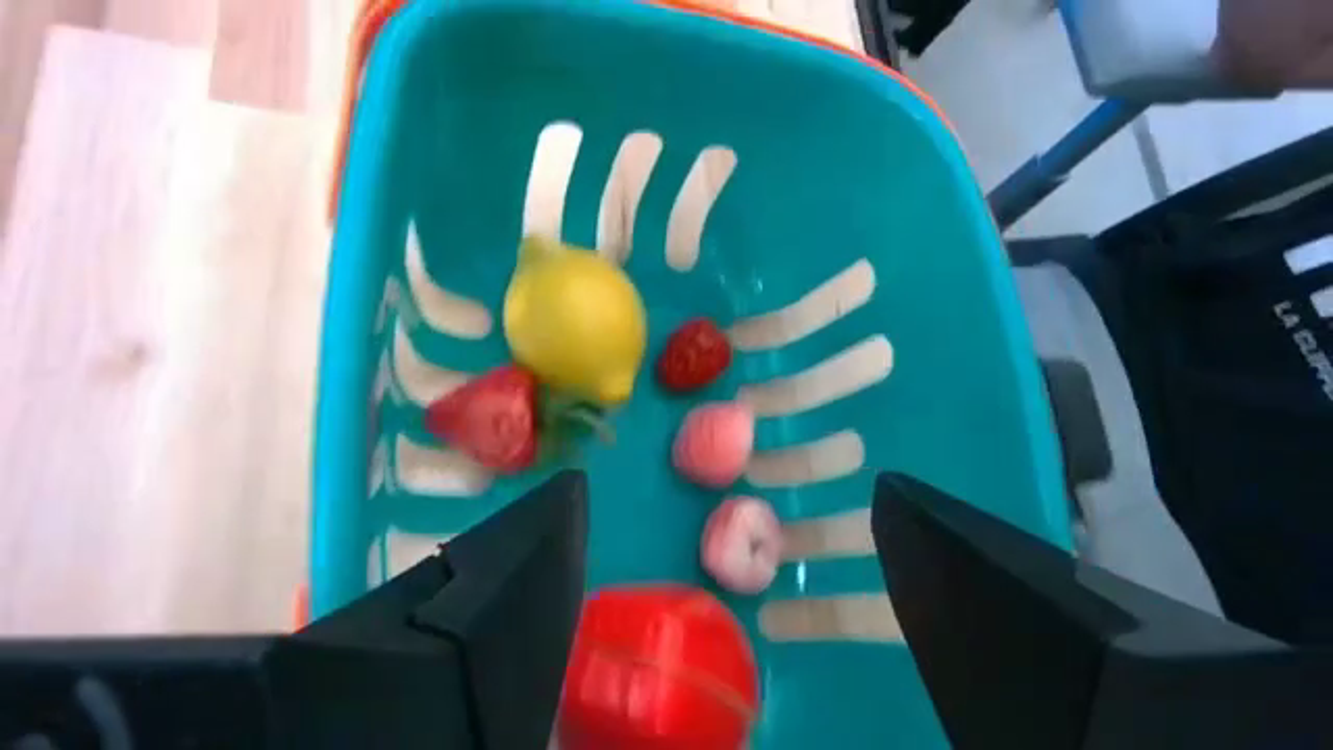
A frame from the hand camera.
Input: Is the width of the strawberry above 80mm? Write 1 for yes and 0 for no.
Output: 0
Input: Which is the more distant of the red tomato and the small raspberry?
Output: the small raspberry
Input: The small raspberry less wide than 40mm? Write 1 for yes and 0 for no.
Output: 1
